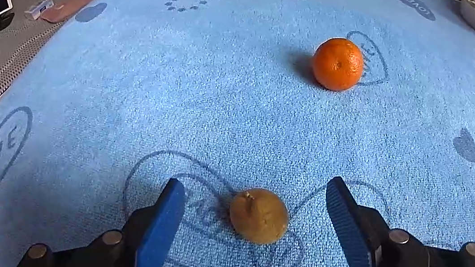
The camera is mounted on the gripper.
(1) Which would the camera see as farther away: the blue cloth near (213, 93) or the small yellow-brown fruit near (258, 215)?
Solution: The blue cloth is further.
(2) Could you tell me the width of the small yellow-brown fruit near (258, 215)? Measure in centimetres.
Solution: Something like 2.7 centimetres.
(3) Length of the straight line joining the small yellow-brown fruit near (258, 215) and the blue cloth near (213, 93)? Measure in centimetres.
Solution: The distance is about 9.8 centimetres.
